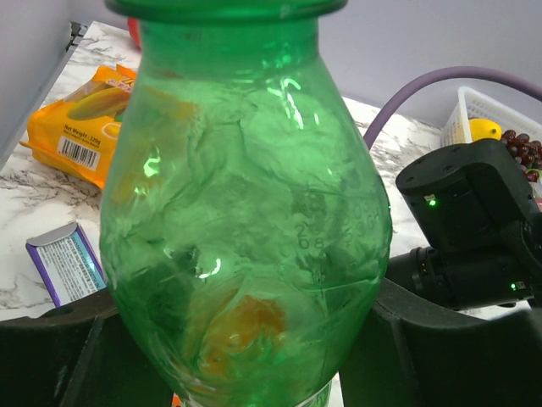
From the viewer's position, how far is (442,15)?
579mm

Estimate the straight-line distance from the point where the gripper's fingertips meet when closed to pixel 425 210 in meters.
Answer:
0.14

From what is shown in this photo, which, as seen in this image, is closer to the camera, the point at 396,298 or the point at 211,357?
the point at 211,357

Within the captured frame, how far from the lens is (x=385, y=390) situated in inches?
2.79

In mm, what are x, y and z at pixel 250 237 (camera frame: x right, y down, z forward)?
(-3, 4, 49)

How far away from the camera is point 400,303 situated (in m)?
0.08

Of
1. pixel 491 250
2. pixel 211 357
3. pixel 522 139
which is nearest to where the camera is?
pixel 211 357

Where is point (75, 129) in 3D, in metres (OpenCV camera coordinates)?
(-0.220, -0.087, 0.366)

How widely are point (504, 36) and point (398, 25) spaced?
20.4 centimetres

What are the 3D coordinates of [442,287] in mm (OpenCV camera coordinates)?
(132, 63, 257)

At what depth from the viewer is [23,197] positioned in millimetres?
375

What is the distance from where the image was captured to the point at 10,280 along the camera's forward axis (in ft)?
1.07

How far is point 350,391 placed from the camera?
10.0 cm

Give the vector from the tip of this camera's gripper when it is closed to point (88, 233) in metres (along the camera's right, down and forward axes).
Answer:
(-0.206, 0.011, 0.228)

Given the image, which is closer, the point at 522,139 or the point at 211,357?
the point at 211,357

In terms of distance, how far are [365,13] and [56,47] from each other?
52.4cm

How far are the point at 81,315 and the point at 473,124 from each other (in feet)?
2.29

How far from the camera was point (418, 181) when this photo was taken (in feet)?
0.76

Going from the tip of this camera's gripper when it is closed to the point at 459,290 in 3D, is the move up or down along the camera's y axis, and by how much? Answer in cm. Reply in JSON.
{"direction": "down", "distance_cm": 4.4}

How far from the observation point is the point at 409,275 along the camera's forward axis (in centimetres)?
27.2

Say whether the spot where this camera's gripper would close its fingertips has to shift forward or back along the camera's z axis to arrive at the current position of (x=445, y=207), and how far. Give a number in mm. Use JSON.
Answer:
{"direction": "forward", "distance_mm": 77}

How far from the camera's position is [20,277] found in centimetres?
33.2

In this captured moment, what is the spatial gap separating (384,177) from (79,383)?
23.72 inches

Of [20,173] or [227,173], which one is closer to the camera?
[227,173]

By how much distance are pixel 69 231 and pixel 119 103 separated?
6.46 inches

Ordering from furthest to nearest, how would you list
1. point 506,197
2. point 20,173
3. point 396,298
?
point 20,173, point 506,197, point 396,298
